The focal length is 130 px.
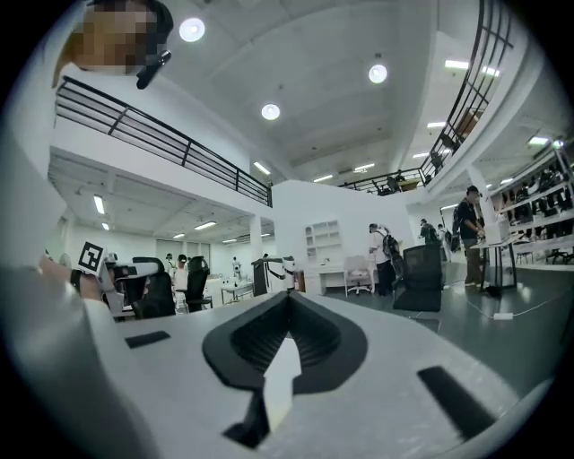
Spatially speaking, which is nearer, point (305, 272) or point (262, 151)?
point (305, 272)

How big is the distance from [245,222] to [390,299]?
4787 mm

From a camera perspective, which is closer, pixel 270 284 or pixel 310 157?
pixel 270 284

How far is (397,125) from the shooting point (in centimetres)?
399.3

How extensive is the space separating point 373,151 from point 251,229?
7.288 m

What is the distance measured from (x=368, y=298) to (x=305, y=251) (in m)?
2.018

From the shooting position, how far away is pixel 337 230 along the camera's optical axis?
3.503 meters

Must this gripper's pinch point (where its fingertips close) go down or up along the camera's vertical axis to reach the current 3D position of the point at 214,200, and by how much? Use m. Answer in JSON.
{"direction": "up", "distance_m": 0.588}

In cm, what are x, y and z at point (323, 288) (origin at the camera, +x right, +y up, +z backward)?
(93.5, -166.6, -327.6)

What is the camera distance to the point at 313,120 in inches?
179.42

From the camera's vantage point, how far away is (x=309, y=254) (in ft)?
12.274

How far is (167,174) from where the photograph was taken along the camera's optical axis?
1.830 m

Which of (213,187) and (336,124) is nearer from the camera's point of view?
(213,187)

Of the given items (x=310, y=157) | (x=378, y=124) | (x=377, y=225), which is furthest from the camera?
(x=310, y=157)

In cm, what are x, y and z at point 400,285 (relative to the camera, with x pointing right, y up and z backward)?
(268.1, -144.8, -249.2)

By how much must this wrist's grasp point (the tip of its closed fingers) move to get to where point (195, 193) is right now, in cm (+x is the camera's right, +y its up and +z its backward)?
(-181.4, 67.5, -221.2)

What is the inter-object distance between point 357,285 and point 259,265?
2429 mm

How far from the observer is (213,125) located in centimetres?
322.9

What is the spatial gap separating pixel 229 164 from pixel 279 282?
3387 mm

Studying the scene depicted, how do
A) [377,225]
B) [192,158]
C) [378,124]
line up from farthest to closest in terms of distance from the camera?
[378,124] > [377,225] > [192,158]

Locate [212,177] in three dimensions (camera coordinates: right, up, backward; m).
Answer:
(-1.905, 1.205, -3.044)

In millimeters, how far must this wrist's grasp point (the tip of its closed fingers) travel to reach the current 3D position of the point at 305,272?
3417

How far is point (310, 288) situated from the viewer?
3.140 meters

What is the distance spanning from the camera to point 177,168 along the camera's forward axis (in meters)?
1.998

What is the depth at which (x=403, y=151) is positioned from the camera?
4645 millimetres

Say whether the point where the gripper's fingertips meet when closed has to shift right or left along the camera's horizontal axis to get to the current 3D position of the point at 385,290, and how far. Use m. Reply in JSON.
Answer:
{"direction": "right", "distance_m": 2.129}

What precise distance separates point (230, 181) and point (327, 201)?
2.819 metres
